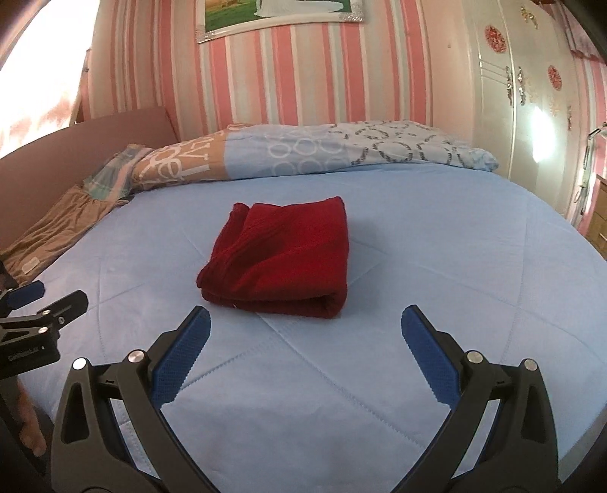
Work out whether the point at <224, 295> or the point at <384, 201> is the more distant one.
The point at <384, 201>.
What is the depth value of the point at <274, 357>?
Approximately 250 millimeters.
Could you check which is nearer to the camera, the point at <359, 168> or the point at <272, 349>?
The point at <272, 349>.
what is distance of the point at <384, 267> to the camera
Approximately 376 millimeters.
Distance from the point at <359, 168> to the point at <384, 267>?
Approximately 608 millimeters.
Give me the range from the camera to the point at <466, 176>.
Approximately 778 millimeters.
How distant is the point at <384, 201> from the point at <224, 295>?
Approximately 489 millimeters.
